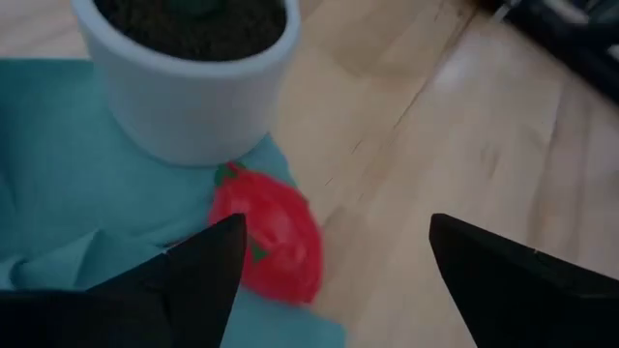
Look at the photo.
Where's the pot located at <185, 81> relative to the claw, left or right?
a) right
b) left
b
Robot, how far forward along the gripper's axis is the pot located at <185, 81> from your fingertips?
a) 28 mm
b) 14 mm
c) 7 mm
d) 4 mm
a
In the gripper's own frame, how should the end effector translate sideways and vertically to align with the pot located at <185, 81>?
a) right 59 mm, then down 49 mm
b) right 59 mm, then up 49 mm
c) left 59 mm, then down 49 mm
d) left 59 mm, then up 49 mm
d
